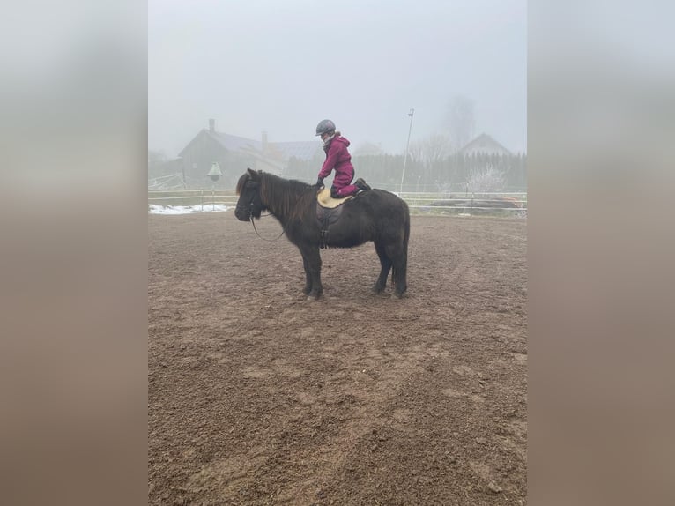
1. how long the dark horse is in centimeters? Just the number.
195
